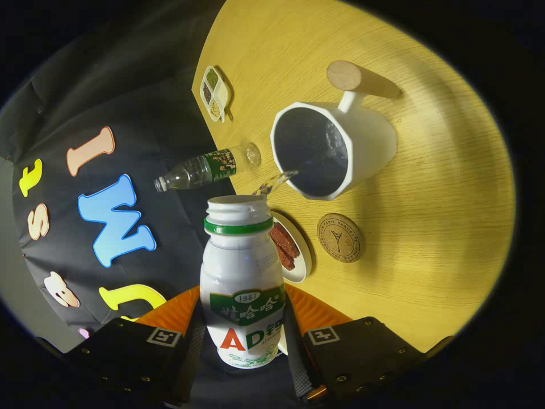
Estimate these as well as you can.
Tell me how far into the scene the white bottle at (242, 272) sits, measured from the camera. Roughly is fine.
The camera depth at the white bottle at (242, 272) is 9 centimeters.

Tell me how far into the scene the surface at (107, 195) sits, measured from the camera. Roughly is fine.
Seen from the camera, the surface at (107, 195) lies at a depth of 52 centimeters.

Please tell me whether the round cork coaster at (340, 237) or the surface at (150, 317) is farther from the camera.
Of the two, the round cork coaster at (340, 237) and the surface at (150, 317), the farther is the round cork coaster at (340, 237).

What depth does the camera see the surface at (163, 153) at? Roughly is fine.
The range from the camera to the surface at (163, 153) is 62 centimeters.

